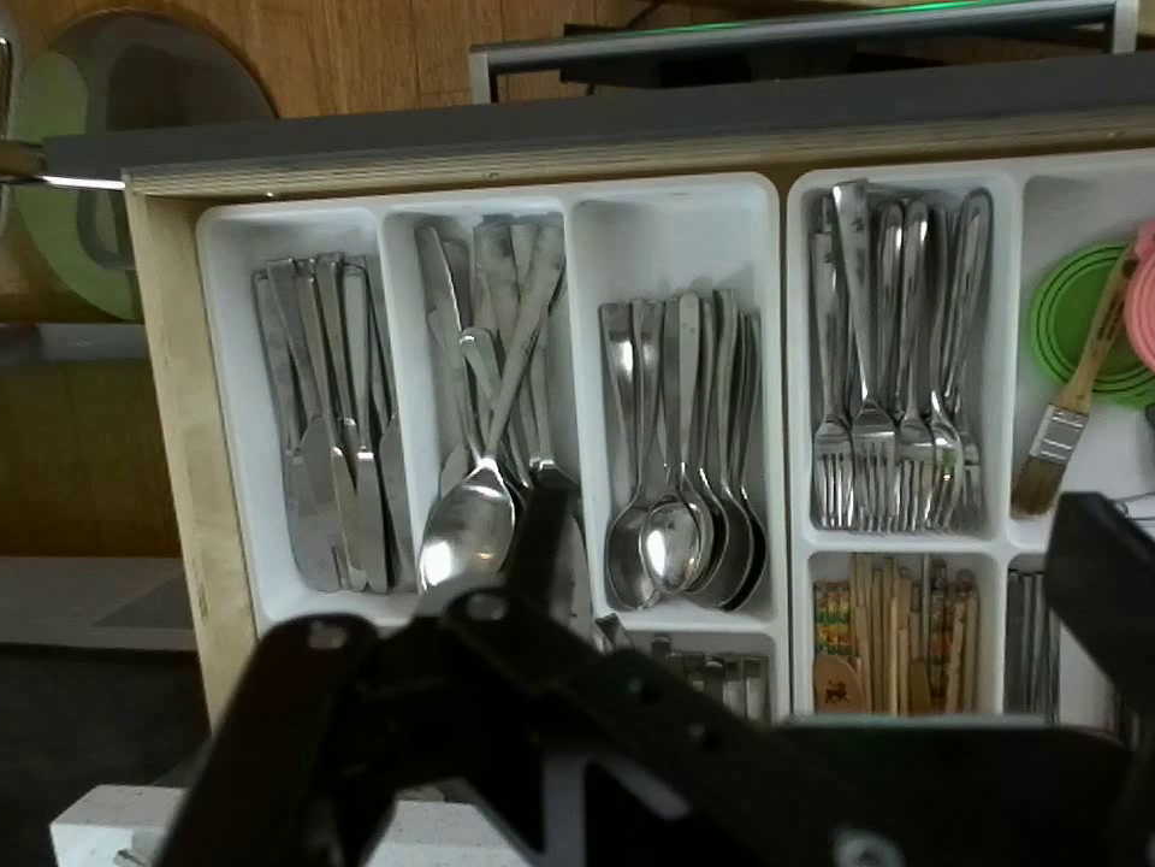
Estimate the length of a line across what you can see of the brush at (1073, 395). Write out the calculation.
True span ~ 16.4 cm
Edges: (1025, 514), (1133, 251)
Span in pixels = sqrt((1133 - 1025)**2 + (514 - 251)**2) = 284 px
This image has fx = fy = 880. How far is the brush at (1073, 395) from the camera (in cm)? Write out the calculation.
Depth = focal length * true span / span in pixels = 880 * 16.4 / 284 = 50.8 cm
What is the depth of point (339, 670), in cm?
10.2
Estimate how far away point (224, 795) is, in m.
0.08
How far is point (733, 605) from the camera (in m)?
0.57
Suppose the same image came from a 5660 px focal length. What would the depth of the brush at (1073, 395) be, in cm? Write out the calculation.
Depth = focal length * true span / span in pixels = 5660 * 16.4 / 284 = 326.8 cm
